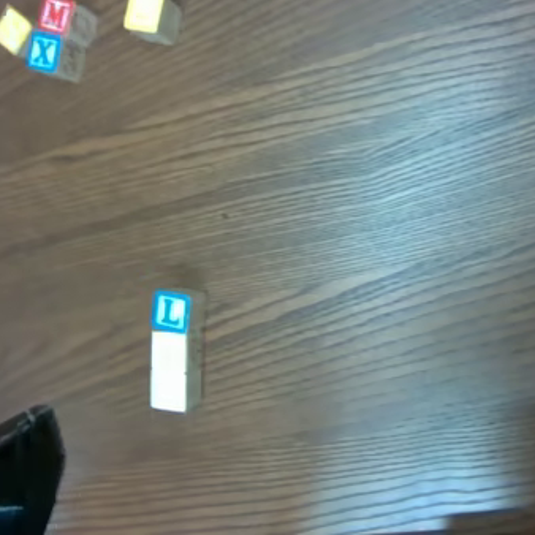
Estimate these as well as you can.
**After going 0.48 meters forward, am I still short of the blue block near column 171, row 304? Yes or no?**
No

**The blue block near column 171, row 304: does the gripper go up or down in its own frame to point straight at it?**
Down

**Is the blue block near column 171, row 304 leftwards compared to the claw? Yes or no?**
Yes

